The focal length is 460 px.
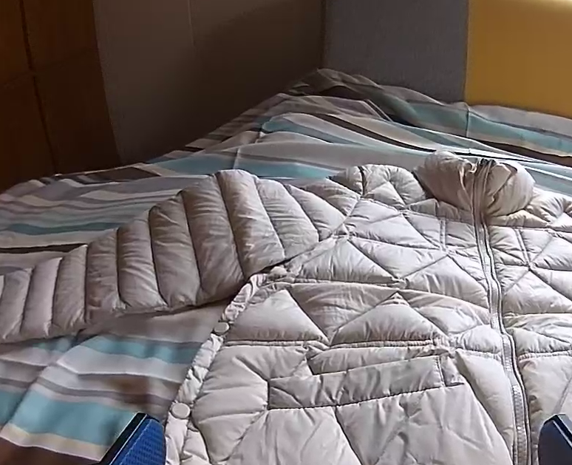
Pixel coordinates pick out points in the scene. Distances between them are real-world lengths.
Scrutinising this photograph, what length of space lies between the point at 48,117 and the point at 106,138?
0.351m

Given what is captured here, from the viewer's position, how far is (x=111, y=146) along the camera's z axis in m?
1.782

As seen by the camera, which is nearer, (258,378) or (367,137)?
(258,378)

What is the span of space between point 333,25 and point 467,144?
1.545 feet

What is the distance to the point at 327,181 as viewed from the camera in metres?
0.590

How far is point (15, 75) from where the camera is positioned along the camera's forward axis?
1.217 metres

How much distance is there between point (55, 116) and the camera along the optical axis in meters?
1.438

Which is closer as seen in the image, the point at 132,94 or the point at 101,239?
the point at 101,239

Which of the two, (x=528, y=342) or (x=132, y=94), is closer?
(x=528, y=342)

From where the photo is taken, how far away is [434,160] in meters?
0.583

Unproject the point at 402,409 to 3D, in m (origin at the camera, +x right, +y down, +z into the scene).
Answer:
(0.076, 0.118, 0.281)

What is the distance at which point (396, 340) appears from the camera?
1.116 ft

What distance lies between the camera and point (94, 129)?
166.8cm

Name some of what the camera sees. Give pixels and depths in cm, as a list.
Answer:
- puffy jacket [426, 376]: 30.1 cm
- headboard [508, 43]: 98.7 cm

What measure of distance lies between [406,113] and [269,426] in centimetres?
90.3

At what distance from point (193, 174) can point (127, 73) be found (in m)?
1.113

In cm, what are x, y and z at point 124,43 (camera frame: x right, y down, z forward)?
(-63.1, -73.1, 157.6)

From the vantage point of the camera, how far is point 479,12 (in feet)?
3.235
